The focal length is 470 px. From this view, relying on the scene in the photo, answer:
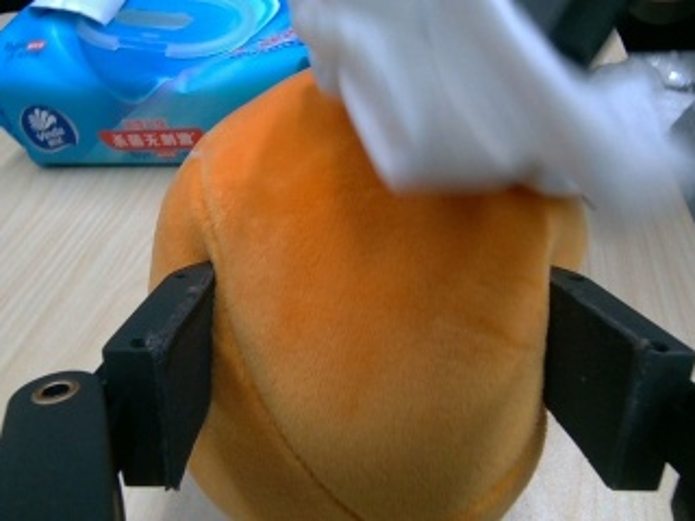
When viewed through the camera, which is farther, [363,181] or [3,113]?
[3,113]

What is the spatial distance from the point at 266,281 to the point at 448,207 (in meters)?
0.035

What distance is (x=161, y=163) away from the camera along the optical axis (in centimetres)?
27.5

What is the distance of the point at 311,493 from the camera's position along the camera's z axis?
7.6 cm

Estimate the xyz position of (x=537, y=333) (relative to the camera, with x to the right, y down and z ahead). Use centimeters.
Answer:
(3.3, 1.3, 8.4)

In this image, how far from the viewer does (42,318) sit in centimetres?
21.2

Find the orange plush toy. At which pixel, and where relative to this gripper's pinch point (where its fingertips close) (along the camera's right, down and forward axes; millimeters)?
(370,326), offset (-2, 4, -34)

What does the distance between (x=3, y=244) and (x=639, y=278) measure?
0.313 metres

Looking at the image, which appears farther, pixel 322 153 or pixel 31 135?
pixel 31 135

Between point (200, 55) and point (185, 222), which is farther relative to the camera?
point (200, 55)

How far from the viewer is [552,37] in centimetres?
7.8

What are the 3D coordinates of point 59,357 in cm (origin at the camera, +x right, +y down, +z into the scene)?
(-12.4, 4.2, 19.7)

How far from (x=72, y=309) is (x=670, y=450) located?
0.227m

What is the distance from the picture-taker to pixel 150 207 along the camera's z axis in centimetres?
25.7

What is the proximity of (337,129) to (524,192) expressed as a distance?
0.119 feet

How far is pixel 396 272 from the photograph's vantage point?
8.2cm

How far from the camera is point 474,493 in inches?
3.07

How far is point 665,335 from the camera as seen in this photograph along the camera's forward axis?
0.234 ft
